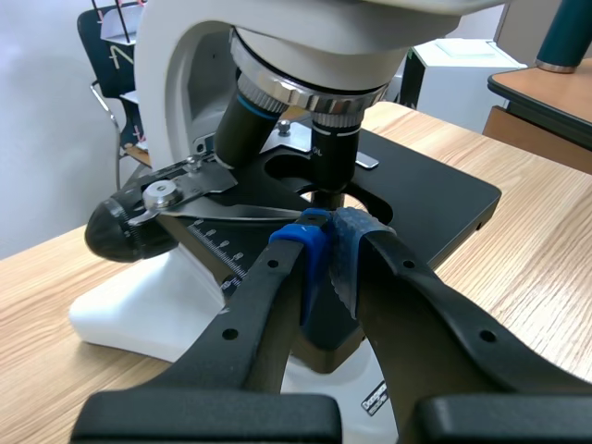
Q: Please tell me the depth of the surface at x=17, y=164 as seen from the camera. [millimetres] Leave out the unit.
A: 1129
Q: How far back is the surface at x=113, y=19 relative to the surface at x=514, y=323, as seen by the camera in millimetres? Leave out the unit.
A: 648
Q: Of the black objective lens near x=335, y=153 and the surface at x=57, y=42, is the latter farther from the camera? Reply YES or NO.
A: YES
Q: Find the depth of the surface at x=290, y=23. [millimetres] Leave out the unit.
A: 111
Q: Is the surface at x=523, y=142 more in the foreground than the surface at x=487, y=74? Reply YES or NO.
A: YES
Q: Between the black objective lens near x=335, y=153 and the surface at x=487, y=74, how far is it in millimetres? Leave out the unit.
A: 1730
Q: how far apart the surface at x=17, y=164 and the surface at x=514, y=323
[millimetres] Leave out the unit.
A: 1376
